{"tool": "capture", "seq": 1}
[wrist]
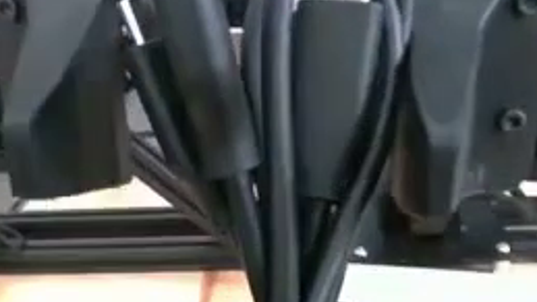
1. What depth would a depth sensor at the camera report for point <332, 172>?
3.8 inches
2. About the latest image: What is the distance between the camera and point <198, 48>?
3.7 inches
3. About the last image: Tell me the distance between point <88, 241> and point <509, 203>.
13.9 inches
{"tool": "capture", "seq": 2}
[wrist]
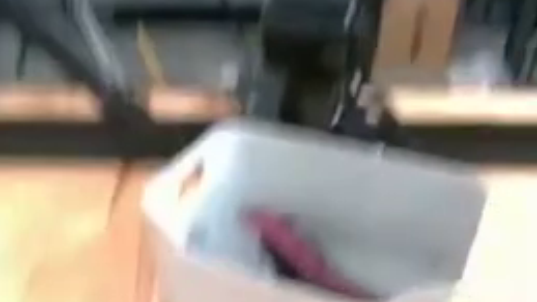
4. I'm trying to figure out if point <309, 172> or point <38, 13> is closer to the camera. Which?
point <309, 172>
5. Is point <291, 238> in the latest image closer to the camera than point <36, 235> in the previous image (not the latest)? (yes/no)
yes
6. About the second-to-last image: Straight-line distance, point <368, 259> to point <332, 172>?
16.4 inches
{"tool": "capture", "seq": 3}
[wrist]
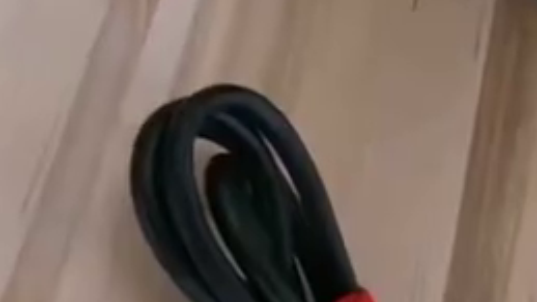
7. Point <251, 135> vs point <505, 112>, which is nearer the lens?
point <251, 135>
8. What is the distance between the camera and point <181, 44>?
6.4 inches
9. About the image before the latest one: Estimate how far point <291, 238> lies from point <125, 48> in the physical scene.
22.7 inches
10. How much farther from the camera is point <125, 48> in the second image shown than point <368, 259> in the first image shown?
17.3 inches
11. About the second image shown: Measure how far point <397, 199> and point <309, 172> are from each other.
2.5 inches
